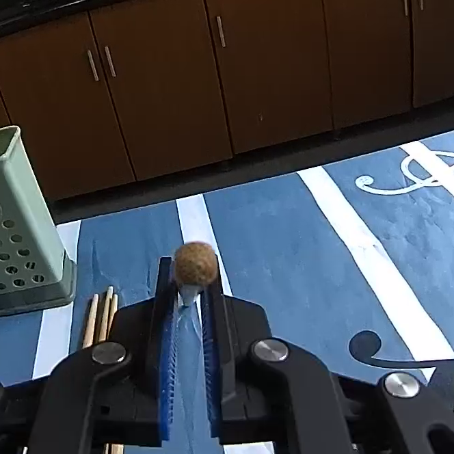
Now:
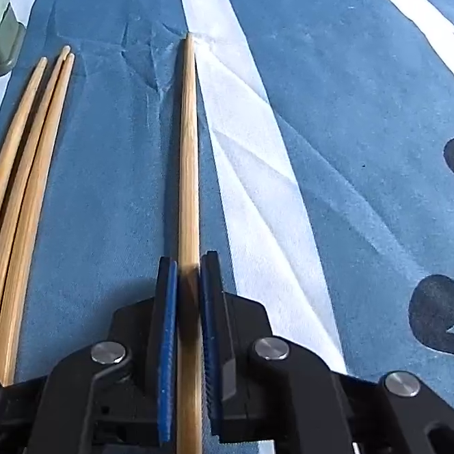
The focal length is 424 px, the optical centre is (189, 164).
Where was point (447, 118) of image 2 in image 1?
[356, 317]
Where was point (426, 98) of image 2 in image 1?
[342, 306]
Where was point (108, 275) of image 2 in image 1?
hidden
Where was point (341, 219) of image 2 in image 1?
hidden
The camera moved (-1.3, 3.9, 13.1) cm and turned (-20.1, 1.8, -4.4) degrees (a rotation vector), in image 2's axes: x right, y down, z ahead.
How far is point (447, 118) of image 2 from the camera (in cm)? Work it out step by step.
In image 1: (356, 317)
Lens distortion: too large to triangulate
Estimated depth: about 16.6 cm
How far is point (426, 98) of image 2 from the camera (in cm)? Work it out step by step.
In image 1: (342, 306)
Lens distortion: too large to triangulate
Estimated depth: about 17.5 cm
